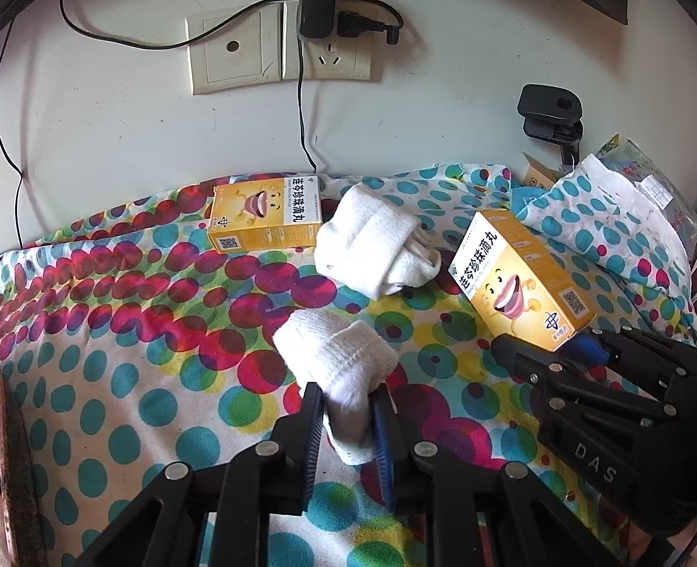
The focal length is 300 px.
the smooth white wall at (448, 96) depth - 27.6 cm.
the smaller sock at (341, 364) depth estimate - 10.3 cm.
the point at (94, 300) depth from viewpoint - 18.5 cm.
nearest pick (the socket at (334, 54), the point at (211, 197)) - The socket at (334, 54).
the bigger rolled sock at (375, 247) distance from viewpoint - 17.3 cm.
